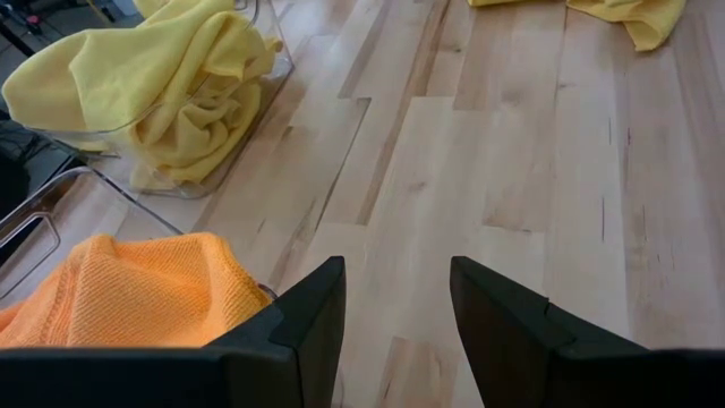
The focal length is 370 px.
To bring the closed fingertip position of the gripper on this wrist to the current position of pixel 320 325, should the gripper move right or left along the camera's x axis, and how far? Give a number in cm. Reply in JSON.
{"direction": "left", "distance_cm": 1.9}

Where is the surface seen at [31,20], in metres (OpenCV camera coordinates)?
(-3.195, -1.786, 3.483)

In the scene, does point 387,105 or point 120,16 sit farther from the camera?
point 120,16

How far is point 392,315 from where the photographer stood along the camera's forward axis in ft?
0.823

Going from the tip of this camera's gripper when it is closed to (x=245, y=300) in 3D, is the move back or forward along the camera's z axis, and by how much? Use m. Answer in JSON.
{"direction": "forward", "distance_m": 0.053}

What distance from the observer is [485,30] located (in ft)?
1.327

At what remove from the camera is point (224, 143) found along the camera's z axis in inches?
15.29

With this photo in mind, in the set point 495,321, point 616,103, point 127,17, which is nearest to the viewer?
point 495,321

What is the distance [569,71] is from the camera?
1.097 ft

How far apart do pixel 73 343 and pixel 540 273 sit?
0.869 ft

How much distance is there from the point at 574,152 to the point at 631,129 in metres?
0.046

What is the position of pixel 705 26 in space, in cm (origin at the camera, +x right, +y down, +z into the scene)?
(29.7, -15.9, 32.0)

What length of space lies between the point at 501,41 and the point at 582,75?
9.8 centimetres

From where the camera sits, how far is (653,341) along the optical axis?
0.201 m

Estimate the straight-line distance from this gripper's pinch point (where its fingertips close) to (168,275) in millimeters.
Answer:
149

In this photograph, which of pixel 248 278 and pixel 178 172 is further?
pixel 178 172

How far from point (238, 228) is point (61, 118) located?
0.186 m

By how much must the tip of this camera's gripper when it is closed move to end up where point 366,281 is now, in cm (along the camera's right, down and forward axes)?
(-1.0, 3.5, 16.1)

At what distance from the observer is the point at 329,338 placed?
8.1 centimetres

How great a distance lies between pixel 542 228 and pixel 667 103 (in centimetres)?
15.2

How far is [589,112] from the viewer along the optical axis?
11.85 inches

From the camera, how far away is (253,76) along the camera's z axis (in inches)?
16.05

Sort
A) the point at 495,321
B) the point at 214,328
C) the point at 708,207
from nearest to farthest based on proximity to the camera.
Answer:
the point at 495,321, the point at 214,328, the point at 708,207

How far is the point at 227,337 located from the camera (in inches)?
2.45

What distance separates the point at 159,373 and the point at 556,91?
367 millimetres

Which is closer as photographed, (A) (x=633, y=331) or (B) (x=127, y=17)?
(A) (x=633, y=331)

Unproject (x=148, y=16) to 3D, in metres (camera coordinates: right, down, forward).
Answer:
(-0.259, -0.229, 0.434)
